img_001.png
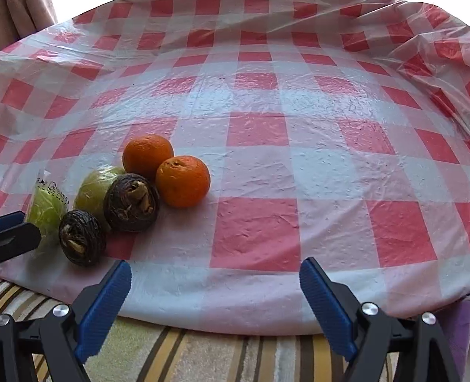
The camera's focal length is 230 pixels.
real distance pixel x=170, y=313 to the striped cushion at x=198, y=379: 4 centimeters
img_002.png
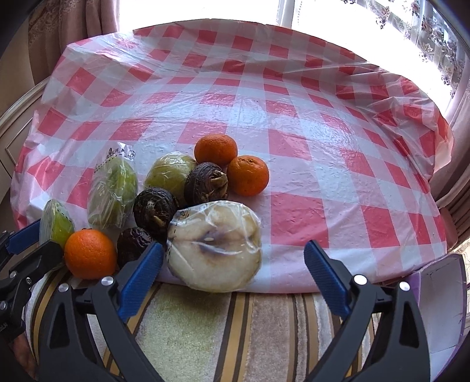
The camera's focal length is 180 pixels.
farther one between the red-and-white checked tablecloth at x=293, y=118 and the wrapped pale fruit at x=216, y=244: The red-and-white checked tablecloth
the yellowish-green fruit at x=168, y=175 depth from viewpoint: 14 centimeters
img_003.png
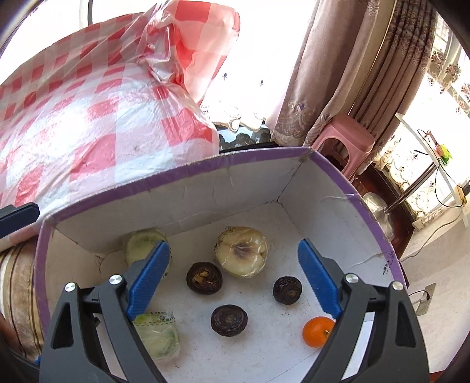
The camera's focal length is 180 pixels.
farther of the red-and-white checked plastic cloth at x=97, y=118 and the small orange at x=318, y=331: The red-and-white checked plastic cloth
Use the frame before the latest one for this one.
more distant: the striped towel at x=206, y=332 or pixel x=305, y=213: Pixel x=305, y=213
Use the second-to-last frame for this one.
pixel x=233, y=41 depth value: 41 centimeters
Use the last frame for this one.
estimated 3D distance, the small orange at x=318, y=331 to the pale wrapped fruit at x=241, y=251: 14 centimeters
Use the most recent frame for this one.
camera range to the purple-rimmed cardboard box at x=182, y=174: 15 centimeters
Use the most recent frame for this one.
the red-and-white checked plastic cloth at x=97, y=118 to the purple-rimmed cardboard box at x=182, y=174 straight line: 17 centimeters
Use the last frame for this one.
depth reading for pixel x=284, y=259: 23 centimeters
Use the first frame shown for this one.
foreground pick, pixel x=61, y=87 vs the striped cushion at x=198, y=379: The striped cushion at x=198, y=379
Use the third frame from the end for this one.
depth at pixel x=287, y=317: 11 centimeters
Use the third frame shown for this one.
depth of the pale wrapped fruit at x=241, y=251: 20 centimeters
